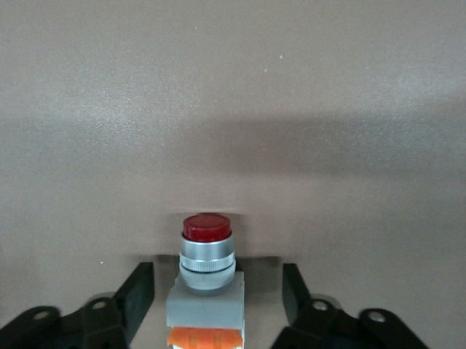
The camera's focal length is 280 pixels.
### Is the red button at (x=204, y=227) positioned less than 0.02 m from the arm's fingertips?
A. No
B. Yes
A.

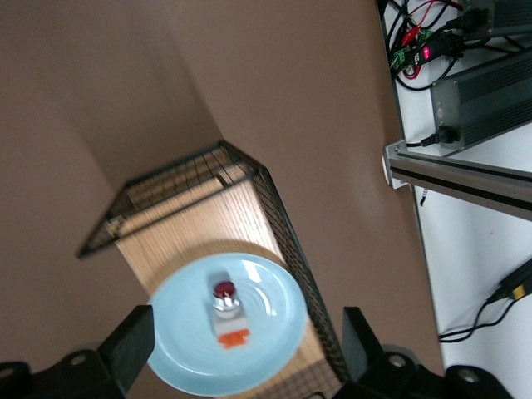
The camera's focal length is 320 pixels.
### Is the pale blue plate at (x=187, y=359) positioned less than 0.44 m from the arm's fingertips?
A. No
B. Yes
B.

